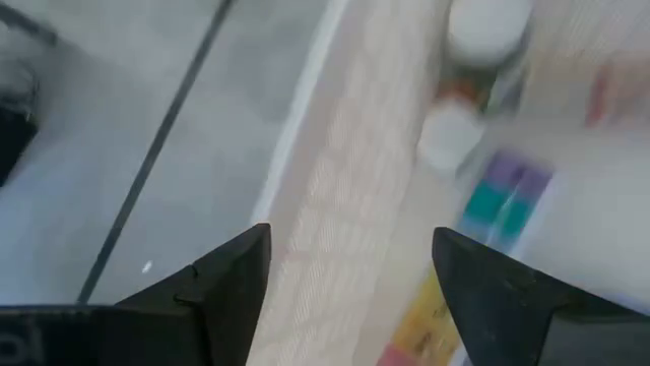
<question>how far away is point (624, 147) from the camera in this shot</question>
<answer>Point (624, 147) sits about 25.8 cm away.</answer>
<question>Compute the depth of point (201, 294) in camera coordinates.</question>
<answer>Roughly 6.1 cm from the viewpoint.</answer>
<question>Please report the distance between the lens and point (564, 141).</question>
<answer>Maybe 27.3 cm.</answer>
